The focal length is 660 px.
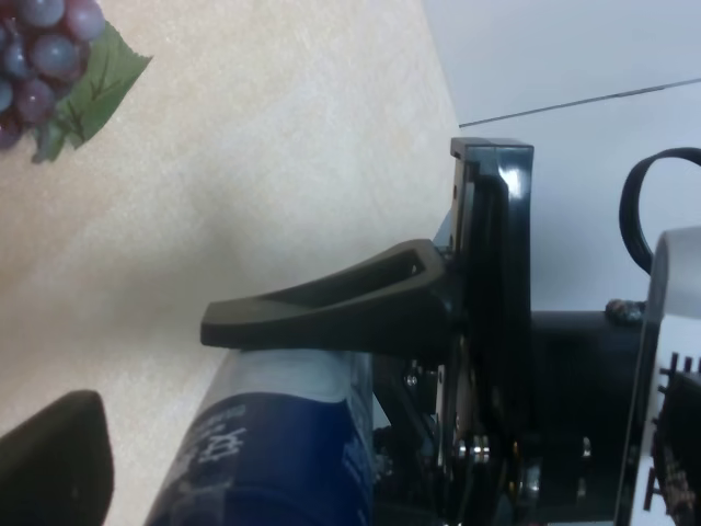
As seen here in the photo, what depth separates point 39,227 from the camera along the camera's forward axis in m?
0.302

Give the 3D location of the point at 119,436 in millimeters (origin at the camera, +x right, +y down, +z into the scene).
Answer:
(-121, 86, 341)

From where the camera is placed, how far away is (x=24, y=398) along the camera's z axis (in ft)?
0.980

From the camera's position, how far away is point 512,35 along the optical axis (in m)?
0.635

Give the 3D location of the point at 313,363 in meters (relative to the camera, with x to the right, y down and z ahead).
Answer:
(-0.011, 0.024, 0.166)

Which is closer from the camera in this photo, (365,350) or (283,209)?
(365,350)

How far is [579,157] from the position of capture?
0.682 meters

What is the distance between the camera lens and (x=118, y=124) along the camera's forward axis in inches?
13.29

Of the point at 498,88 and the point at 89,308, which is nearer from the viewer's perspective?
the point at 89,308

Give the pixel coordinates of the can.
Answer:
[273,437]

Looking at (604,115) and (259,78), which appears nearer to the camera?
(259,78)

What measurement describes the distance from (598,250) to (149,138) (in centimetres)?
53.9

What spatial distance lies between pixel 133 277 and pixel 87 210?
42 mm

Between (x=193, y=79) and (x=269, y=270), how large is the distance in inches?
5.02

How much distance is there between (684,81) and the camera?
59.9 centimetres

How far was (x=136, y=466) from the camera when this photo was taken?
35.0 cm

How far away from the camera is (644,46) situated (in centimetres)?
59.4

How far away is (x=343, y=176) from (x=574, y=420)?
1.225 feet
